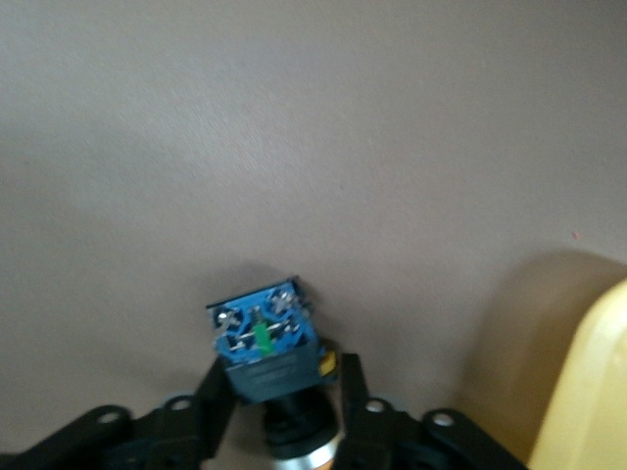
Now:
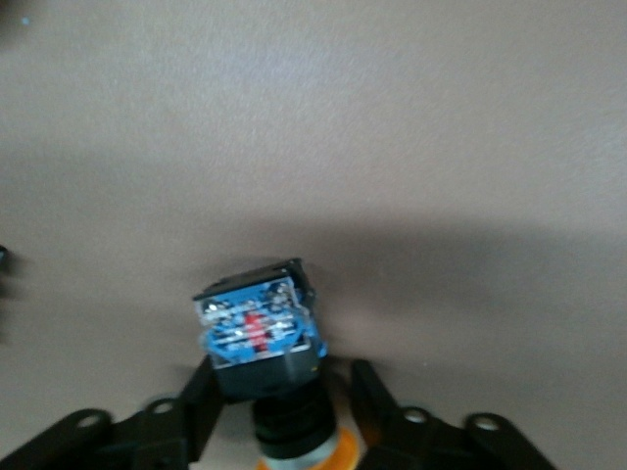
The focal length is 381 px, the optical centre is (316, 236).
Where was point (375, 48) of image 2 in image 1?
[158, 313]
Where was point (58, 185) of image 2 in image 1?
out of view
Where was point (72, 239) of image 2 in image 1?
out of view
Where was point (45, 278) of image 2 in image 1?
out of view
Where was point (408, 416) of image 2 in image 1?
on the gripper
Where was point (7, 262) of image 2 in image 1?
out of view
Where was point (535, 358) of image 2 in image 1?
out of view
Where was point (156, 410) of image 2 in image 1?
on the gripper
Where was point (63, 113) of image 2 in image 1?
out of view
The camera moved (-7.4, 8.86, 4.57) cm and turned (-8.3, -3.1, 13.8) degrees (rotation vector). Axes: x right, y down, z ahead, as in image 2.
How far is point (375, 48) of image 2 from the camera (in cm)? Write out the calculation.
Match in image 1: (158, 313)
Lens distortion: small
Corrected for the turn = (158, 313) rotated by (8.3, 3.1, -13.8) degrees = (200, 288)
Shift in y = 288 - 48 = 240 px
Pixels from centre = 288 - 236 = 52 px
Depth = (focal length * move down - pixels from centre * move ahead) / shift = (381 * 8.86 - 52 * 4.57) / 240 = (3375.66 - 237.64) / 240 = 3138.02 / 240 = 13.1 cm
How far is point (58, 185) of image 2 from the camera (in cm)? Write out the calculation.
Match in image 1: out of view, so can't triangulate
Estimated depth ~ 14.5 cm
